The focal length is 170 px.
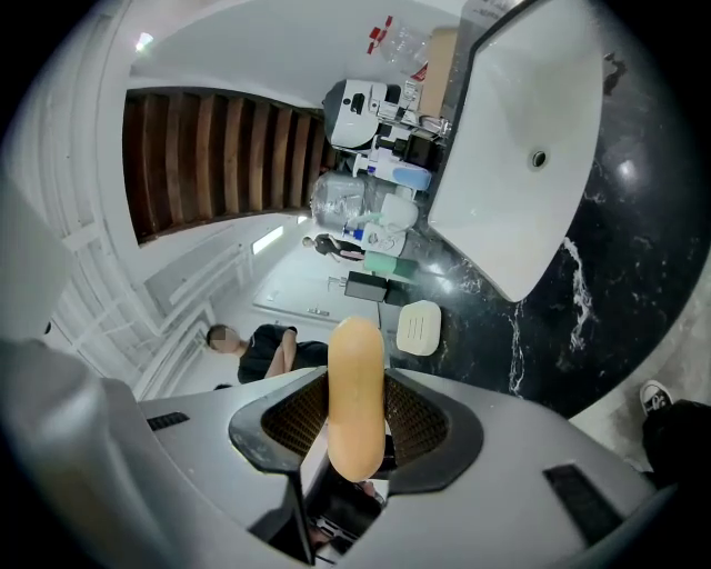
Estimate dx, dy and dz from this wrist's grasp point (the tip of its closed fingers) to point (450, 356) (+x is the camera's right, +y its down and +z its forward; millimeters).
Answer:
(116, 29, 69)

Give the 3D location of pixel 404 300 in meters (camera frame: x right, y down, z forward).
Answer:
(0.103, 0.031, 0.362)

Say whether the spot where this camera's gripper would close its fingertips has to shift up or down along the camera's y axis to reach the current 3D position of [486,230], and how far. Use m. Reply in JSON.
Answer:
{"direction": "up", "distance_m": 0.116}

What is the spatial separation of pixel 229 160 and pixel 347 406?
202.8 centimetres

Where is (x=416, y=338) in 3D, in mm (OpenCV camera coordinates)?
(84, 75, 232)

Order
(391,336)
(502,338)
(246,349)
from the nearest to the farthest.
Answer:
(502,338), (391,336), (246,349)

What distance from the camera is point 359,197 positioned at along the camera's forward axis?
1.224 metres

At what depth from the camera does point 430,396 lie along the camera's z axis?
0.065 meters

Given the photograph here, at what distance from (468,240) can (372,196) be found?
1232 mm

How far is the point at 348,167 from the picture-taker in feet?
5.761

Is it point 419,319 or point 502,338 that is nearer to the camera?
point 502,338

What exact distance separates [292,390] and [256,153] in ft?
6.930

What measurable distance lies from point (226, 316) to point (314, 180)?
2220 mm

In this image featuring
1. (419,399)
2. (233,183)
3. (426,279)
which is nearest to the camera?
(419,399)

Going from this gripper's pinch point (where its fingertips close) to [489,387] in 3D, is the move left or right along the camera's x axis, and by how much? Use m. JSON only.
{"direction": "right", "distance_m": 0.121}

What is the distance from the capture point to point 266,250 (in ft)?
9.966

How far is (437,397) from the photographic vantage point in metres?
0.064

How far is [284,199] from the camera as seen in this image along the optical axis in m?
1.859

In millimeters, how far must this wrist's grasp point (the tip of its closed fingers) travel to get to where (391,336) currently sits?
310

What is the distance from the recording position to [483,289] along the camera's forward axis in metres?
0.148

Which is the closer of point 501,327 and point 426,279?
point 501,327

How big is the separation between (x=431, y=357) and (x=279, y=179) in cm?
221.1

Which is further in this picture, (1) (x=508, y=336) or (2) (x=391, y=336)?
(2) (x=391, y=336)

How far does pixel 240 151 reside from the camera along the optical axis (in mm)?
1142

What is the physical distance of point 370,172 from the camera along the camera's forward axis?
332mm

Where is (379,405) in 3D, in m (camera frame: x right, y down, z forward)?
(0.013, 0.073, 0.091)

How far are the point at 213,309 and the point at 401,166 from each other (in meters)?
2.589
